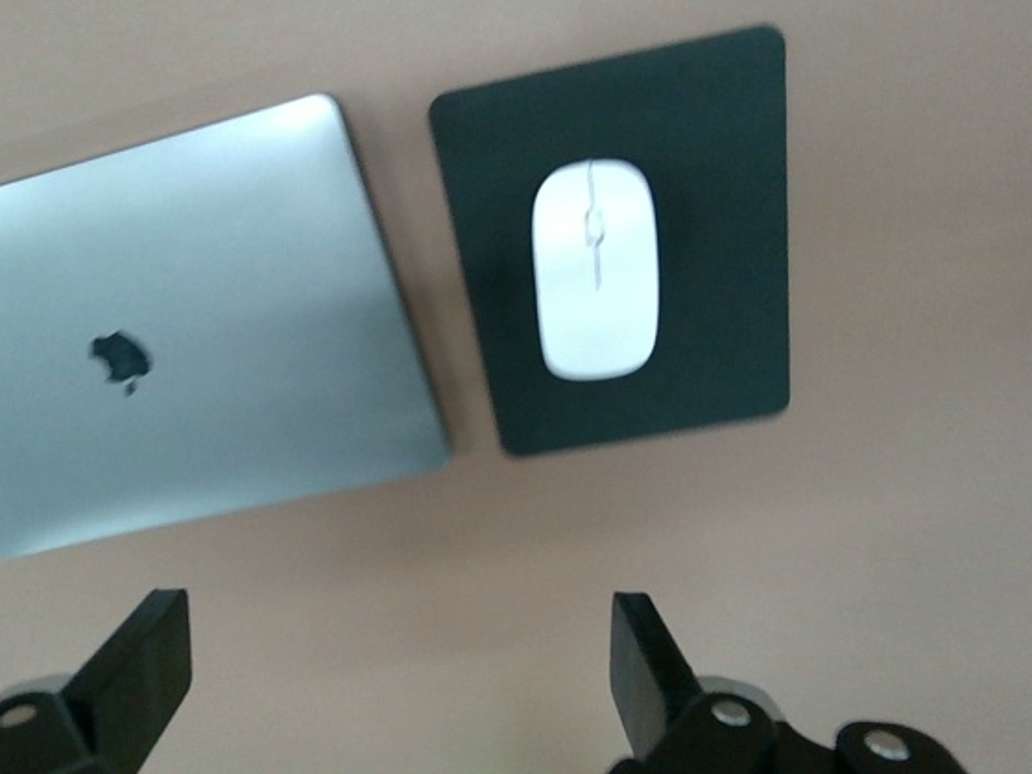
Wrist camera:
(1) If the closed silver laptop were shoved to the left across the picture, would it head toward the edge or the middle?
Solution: The edge.
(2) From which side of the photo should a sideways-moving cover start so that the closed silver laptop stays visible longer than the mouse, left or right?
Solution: Right.
